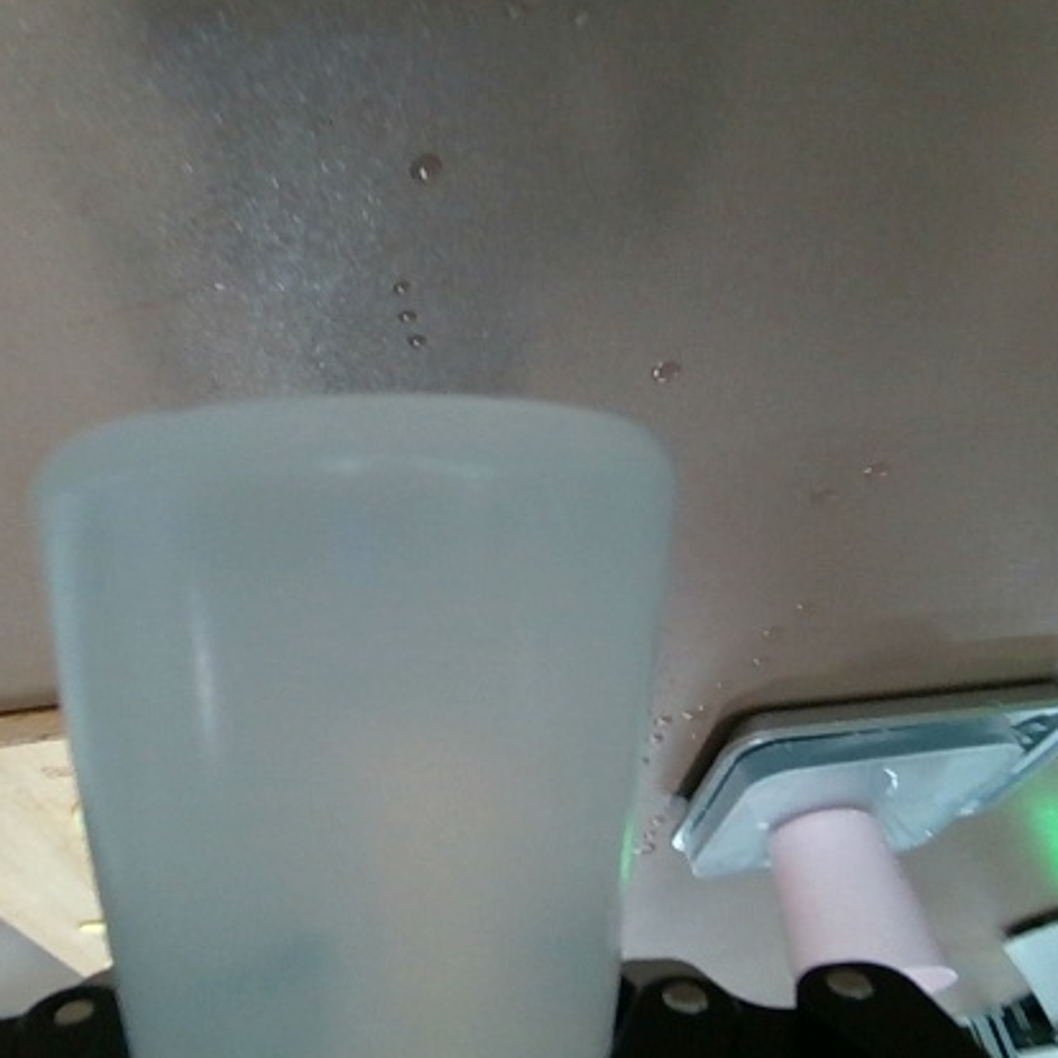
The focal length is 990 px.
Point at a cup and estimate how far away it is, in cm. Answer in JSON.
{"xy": [854, 895], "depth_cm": 47.3}
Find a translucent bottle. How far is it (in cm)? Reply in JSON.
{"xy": [356, 770], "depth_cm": 8.5}
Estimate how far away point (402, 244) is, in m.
0.243
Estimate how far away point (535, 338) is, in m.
0.275
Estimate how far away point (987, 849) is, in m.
0.759
